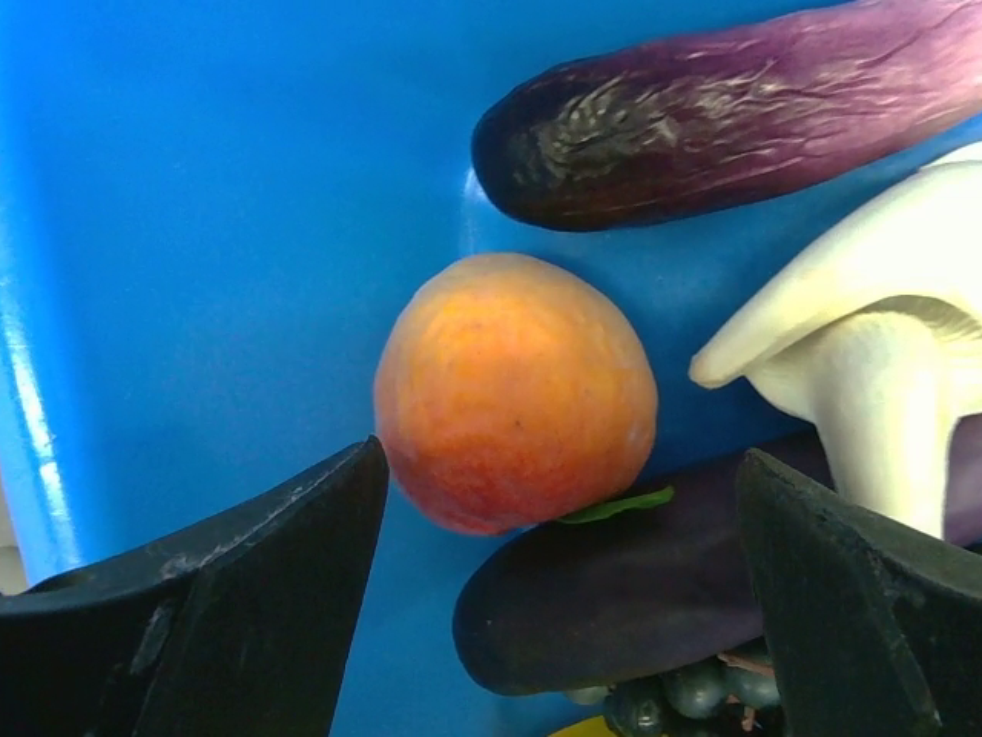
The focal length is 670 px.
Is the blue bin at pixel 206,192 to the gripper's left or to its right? Going by the photo, left.
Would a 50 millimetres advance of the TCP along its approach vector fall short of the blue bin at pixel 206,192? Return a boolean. false
